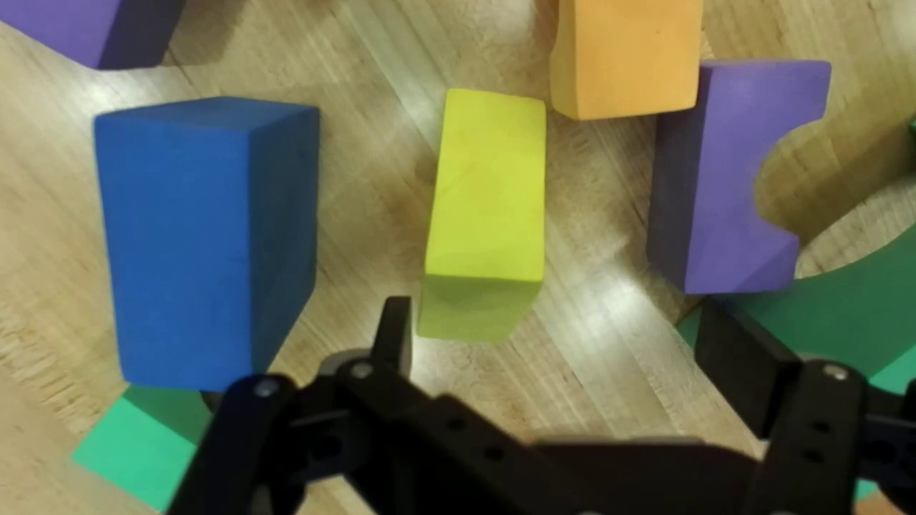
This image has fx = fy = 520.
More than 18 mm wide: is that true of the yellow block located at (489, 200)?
yep

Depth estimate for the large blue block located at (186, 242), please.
about 134 mm

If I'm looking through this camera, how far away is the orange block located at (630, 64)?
about 157 mm

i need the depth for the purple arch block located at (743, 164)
about 168 mm

